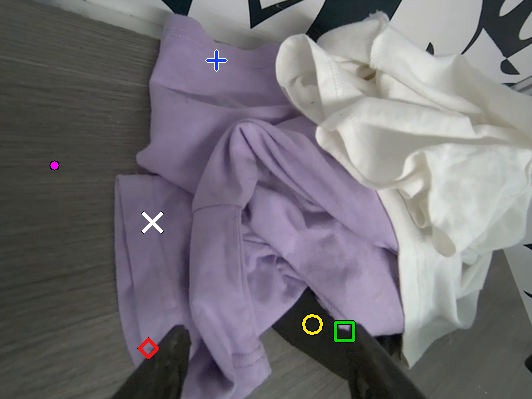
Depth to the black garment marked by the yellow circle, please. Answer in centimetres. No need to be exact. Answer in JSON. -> {"answer_cm": 18}
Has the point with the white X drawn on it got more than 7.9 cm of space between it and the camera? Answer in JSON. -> {"answer": true}
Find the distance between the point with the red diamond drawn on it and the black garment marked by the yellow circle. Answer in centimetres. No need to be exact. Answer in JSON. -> {"answer_cm": 10}
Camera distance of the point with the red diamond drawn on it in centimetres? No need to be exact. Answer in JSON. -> {"answer_cm": 14}
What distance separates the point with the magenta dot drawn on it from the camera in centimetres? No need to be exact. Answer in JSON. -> {"answer_cm": 14}
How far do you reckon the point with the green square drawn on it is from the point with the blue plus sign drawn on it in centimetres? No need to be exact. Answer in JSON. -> {"answer_cm": 22}
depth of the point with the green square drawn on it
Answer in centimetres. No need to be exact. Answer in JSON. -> {"answer_cm": 18}
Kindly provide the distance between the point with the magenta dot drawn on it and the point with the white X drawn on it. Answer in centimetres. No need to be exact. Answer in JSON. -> {"answer_cm": 6}
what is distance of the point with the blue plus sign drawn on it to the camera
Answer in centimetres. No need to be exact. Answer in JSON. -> {"answer_cm": 22}
